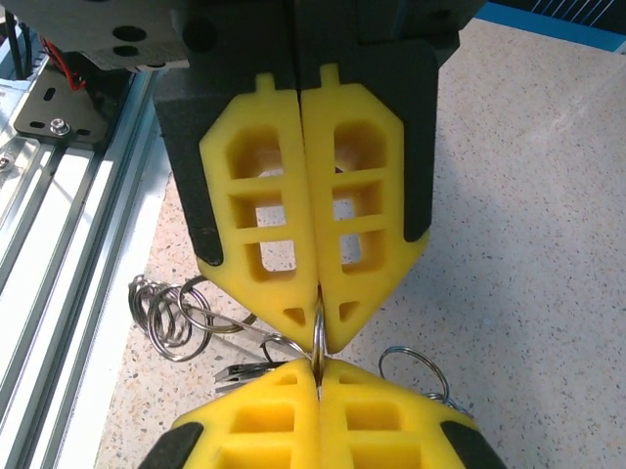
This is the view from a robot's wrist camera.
- Is the spot at (571, 341) farther from the camera than the point at (59, 244), or is it the other way around?
= spot at (571, 341)
- I want to know how far the spot at (359, 18) is from the camera. Measure in mm. Roughly is fine. Number only.
= 67
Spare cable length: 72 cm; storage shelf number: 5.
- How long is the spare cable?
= 72 cm
- Based on this photo, what's the distance between the point at (59, 244) and the spot at (9, 302) in mm? Roughly is fine. Number only.
= 49
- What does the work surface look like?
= It is a pale, light-coloured surface covered in small dark speckles.
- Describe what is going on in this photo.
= Yellow gripper fingers with square openings hold a shiny metal ring at their tips. Other metal rings and a coil of wire-like loops lie nearby on a speckled surface. A silver metal frame runs along the left side.
- What's the z-distance of the spot at (593, 170) from the camera in mm? Roughly is fine. Number only.
= 449
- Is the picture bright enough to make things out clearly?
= Yes, the scene is brightly lit and most things are easy to make out.
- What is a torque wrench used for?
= It is used to tighten a bolt or nut to a specific amount of torque.
